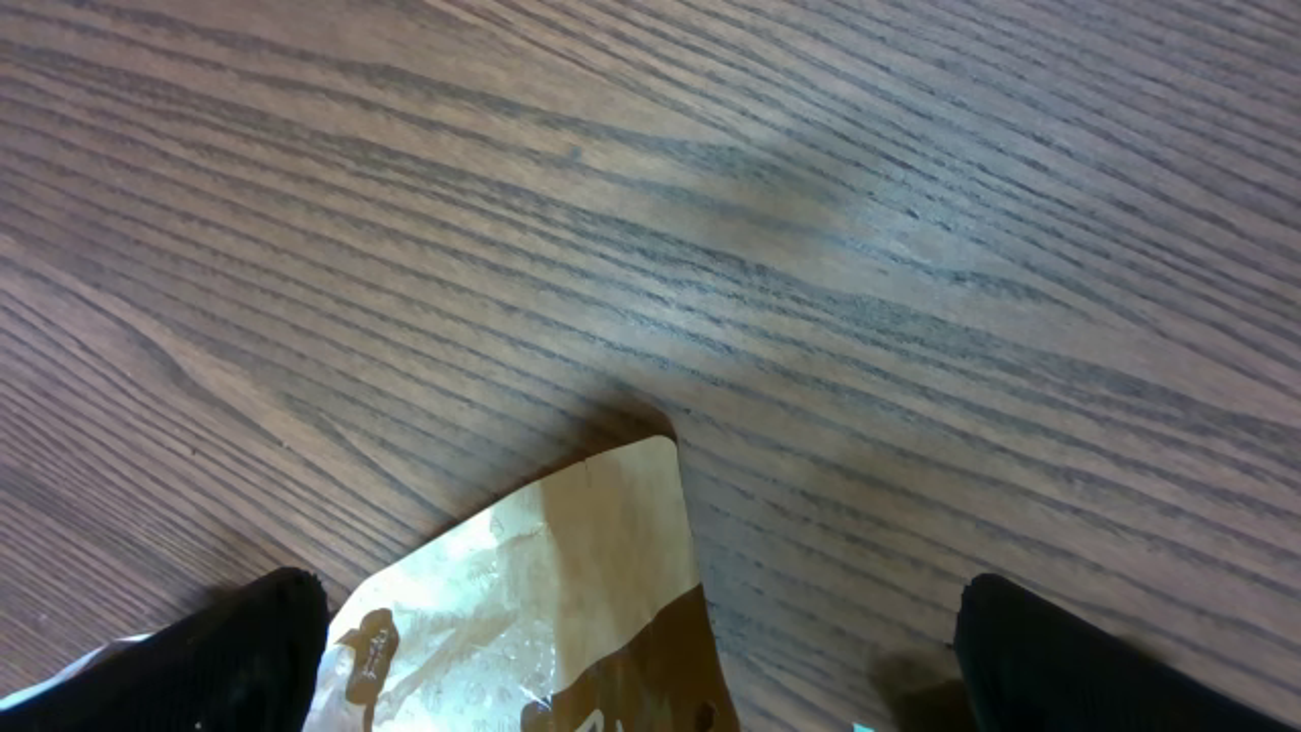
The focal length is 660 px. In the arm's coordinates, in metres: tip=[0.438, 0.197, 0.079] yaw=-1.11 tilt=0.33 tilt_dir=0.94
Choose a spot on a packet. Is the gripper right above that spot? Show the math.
Packet: pixel (531, 629)
Where the gripper would land: (695, 452)
Gap right in the image ≈ -0.031 m
Gap up in the image ≈ -0.029 m
Image right, in the arm's axes = (cos(yaw), sin(yaw)) = (cos(-1.11), sin(-1.11)) = (0.445, -0.896)
Image up, in the arm's axes = (-sin(yaw), cos(yaw)) = (0.896, 0.445)
Move = gap right * image right + gap up * image up = -0.031 * (0.445, -0.896) + (-0.029) * (0.896, 0.445) = (-0.040, 0.015) m
Target = tip + move = (0.438, 0.197) + (-0.040, 0.015) = (0.398, 0.212) m
Distance to move = sqrt((-0.040)^2 + 0.015^2) = 0.043 m
Lined up (within 0.02 m)? 0.043 >= 0.02, so no
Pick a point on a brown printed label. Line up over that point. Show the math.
Brown printed label: pixel (653, 690)
Where the gripper would land: (695, 452)
Gap right in the image ≈ -0.007 m
Gap up in the image ≈ -0.051 m
Image right, in the arm's axes = (cos(yaw), sin(yaw)) = (cos(-1.11), sin(-1.11)) = (0.445, -0.896)
Image up, in the arm's axes = (-sin(yaw), cos(yaw)) = (0.896, 0.445)
Move = gap right * image right + gap up * image up = -0.007 * (0.445, -0.896) + (-0.051) * (0.896, 0.445) = (-0.049, -0.016) m
Target = tip + move = (0.438, 0.197) + (-0.049, -0.016) = (0.389, 0.181) m
Distance to move = sqrt((-0.049)^2 + (-0.016)^2) = 0.052 m
Lined up to begin with (within 0.02 m)? 0.052 >= 0.02, so no
